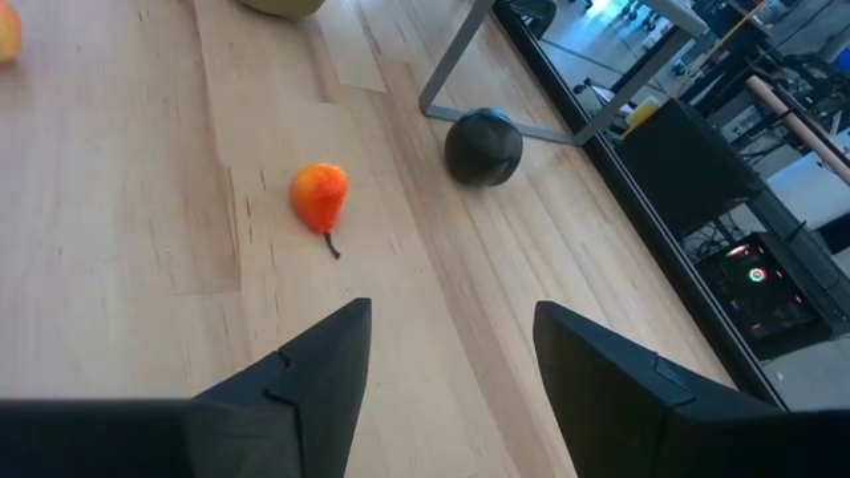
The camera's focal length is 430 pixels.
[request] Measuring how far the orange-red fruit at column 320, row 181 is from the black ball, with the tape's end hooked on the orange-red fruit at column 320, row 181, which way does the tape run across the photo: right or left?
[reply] right
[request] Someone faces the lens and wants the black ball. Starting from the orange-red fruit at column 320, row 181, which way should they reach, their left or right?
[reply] left
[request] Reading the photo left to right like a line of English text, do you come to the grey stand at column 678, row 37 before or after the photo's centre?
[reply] after
